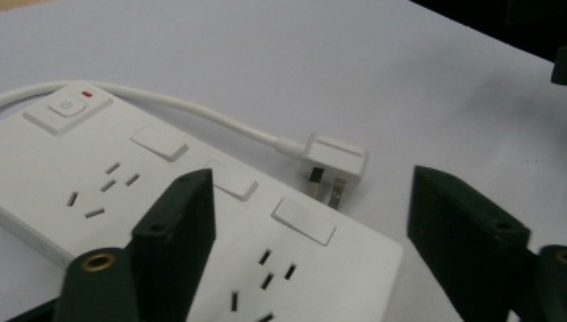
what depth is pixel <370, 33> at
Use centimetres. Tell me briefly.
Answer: The distance from the camera to pixel <370, 33> is 36.7cm.
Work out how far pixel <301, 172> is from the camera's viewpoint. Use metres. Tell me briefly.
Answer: The range from the camera to pixel <301, 172> is 0.218m.
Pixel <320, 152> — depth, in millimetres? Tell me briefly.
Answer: The depth of pixel <320, 152> is 187mm.
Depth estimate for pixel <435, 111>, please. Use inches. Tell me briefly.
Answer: Pixel <435, 111> appears at a camera distance of 11.3in.
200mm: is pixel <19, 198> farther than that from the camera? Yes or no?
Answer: no
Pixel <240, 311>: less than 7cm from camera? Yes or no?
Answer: no
